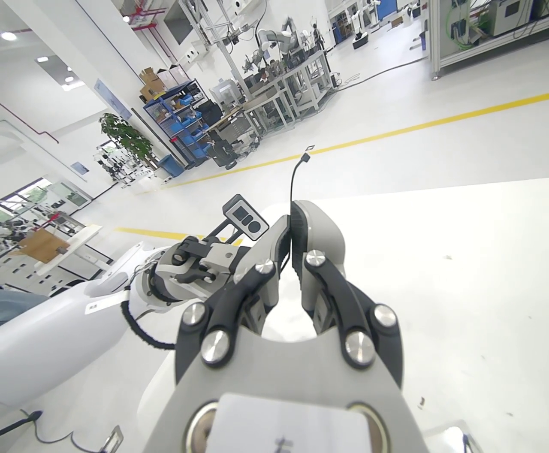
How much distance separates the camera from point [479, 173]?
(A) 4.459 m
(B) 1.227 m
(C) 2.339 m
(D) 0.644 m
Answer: (B) 1.227 m
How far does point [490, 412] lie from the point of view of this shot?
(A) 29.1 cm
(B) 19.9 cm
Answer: (B) 19.9 cm
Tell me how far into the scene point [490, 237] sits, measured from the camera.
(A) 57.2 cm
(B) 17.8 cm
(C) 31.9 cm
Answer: (C) 31.9 cm
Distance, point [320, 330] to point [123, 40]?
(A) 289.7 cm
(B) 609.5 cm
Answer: (B) 609.5 cm
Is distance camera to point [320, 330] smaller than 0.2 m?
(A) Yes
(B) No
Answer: (A) Yes
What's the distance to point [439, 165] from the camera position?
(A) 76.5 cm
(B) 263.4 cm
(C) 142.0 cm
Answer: (C) 142.0 cm
